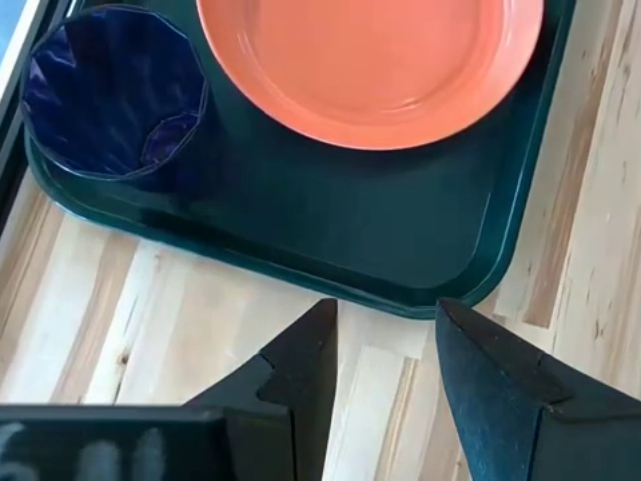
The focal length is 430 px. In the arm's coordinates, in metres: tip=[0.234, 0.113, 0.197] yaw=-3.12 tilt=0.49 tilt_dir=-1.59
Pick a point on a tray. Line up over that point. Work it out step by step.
Tray: at (383, 227)
Spot straight below the gripper: (362, 310)
Gap right in the image ≈ 0.016 m
Gap up in the image ≈ 0.061 m
Image right, in the arm's axes = (cos(yaw), sin(yaw)) = (cos(-3.12), sin(-3.12)) = (-1.000, -0.022)
Image up, in the arm's axes = (-sin(yaw), cos(yaw)) = (0.022, -1.000)
Move = gap right × image right + gap up × image up = 0.016 × (-1.000, -0.022) + 0.061 × (0.022, -1.000) = (-0.015, -0.061) m
Target = tip + move = (0.234, 0.113) + (-0.015, -0.061) = (0.219, 0.052) m
Length of the move = √((-0.015)² + (-0.061)²) = 0.063 m
Lined up before the move (within 0.02 m)? 0.063 ≥ 0.02, so no
